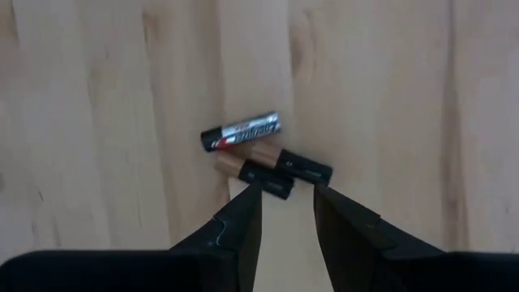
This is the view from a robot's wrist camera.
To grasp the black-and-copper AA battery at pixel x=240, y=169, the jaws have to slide left.
